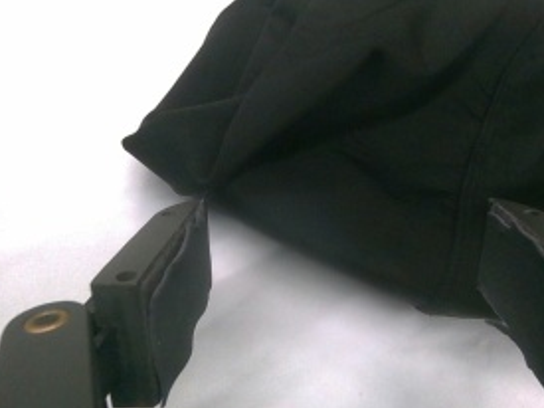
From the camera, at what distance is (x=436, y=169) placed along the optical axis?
14.2 cm

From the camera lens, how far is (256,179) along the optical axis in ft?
0.45

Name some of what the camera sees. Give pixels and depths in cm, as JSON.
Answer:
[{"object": "cloth", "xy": [398, 113], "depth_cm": 15.4}]

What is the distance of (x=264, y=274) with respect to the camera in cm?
13.5

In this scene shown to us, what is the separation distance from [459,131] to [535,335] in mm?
91

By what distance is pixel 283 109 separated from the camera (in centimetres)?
13.7

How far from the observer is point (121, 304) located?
0.07 metres

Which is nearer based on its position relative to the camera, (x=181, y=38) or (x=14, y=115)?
(x=14, y=115)

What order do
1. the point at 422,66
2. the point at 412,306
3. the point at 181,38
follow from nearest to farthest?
the point at 412,306 → the point at 422,66 → the point at 181,38

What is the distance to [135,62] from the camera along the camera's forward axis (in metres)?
0.17

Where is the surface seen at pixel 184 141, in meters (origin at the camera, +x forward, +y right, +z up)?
(0.135, -0.027, 0.019)

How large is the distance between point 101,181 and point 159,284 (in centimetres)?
8.3

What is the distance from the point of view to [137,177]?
0.460 feet

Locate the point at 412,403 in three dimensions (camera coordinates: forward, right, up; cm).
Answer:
(12.1, 4.1, -5.7)

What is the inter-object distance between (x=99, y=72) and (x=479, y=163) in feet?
0.47

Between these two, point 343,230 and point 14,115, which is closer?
point 343,230

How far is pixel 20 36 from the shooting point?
0.565 feet

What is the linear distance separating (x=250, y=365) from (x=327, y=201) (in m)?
0.05
